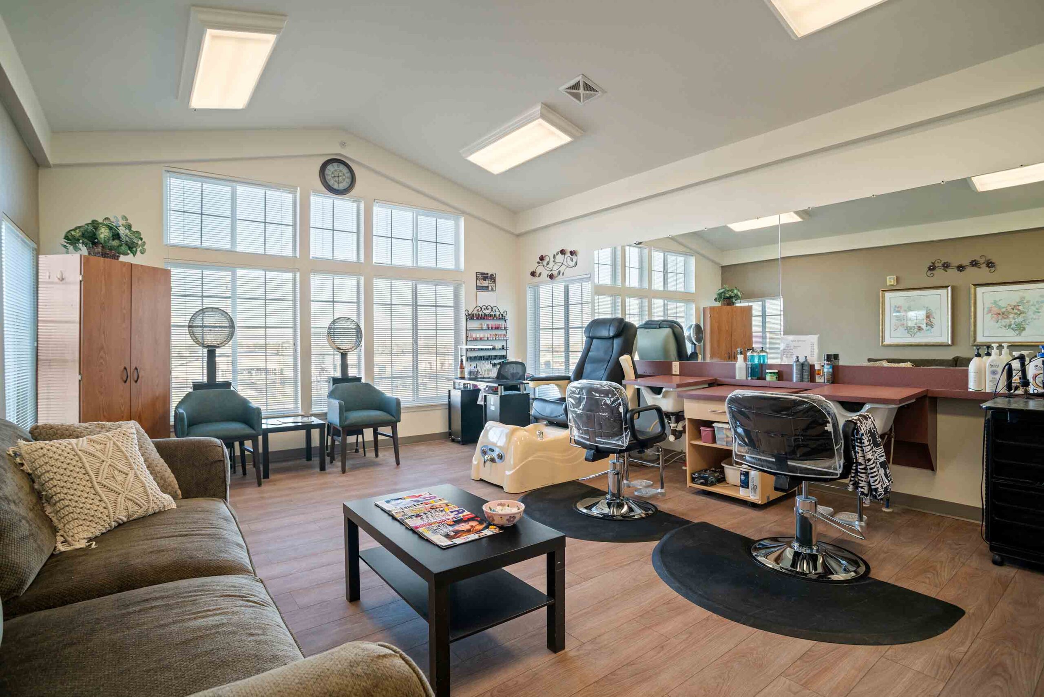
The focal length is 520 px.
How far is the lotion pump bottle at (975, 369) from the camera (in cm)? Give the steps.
Endpoints: (976, 346), (976, 391)
Actual size ≈ 26.1 cm
Size in the image = 391 - 346 = 45 px
Depth = focal length · actual size / size in the image = 520 · 26.1 / 45 = 301.6 cm
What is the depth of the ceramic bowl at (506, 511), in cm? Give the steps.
Endpoints: (482, 510), (524, 510)
Actual size ≈ 16.2 cm
Size in the image = 524 - 482 = 42 px
Depth = focal length · actual size / size in the image = 520 · 16.2 / 42 = 200.6 cm
